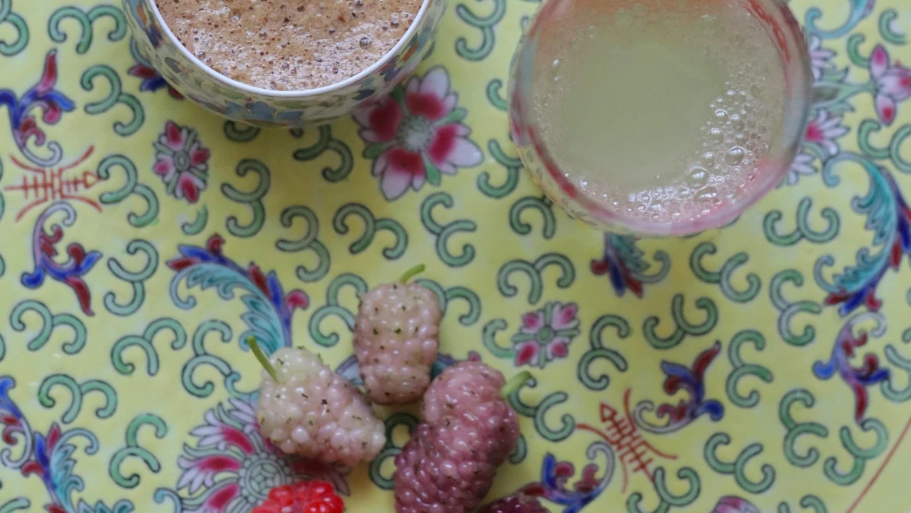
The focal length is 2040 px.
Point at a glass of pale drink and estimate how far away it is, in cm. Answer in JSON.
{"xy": [661, 90], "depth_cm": 42.3}
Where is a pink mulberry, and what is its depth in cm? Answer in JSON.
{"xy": [454, 448], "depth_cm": 40.5}
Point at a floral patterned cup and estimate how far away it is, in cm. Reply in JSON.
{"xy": [200, 72], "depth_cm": 38.6}
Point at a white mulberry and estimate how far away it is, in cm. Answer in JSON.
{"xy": [397, 340], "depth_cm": 40.9}
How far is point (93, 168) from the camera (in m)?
0.41
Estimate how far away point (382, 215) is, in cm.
42.0
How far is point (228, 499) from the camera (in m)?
0.41
